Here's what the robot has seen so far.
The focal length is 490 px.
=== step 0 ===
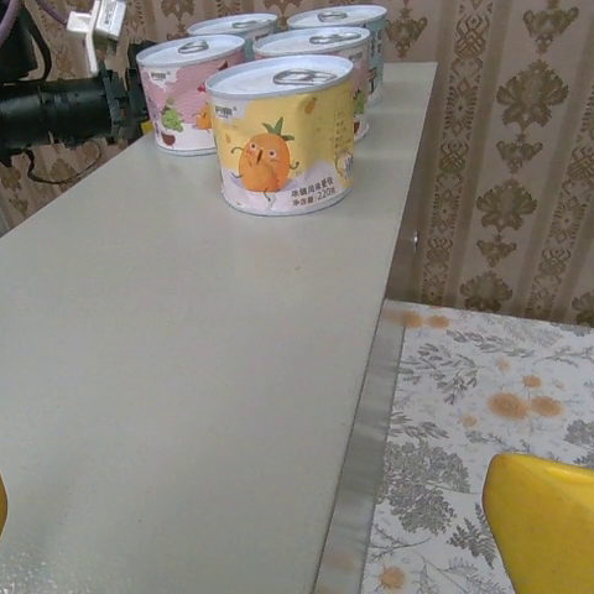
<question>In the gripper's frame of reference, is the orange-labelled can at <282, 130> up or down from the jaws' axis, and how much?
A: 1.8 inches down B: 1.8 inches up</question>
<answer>B</answer>
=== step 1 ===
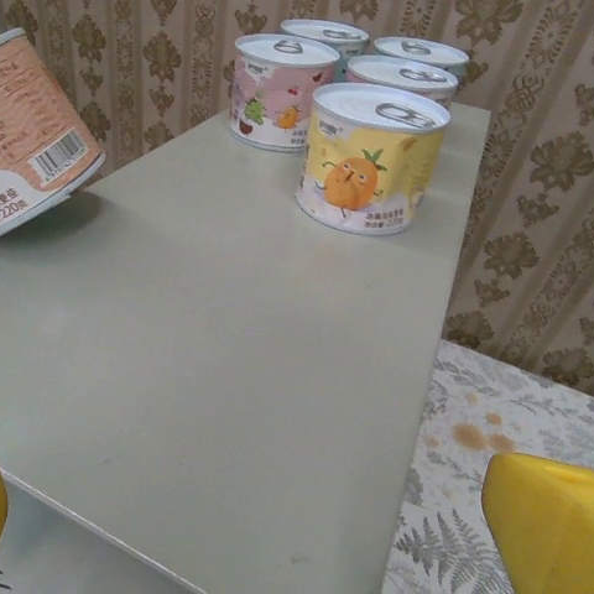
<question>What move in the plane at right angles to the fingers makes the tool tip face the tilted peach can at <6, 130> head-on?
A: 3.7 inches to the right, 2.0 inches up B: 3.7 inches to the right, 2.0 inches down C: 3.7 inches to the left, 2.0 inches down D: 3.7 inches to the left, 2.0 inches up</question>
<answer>D</answer>
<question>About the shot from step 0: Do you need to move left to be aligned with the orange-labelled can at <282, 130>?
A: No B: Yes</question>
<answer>A</answer>
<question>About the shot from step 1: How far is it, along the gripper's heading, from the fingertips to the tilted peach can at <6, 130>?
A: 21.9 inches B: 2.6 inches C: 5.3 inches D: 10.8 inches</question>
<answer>C</answer>
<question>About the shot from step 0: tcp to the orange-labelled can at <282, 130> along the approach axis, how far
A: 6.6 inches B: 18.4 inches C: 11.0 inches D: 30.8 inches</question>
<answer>A</answer>
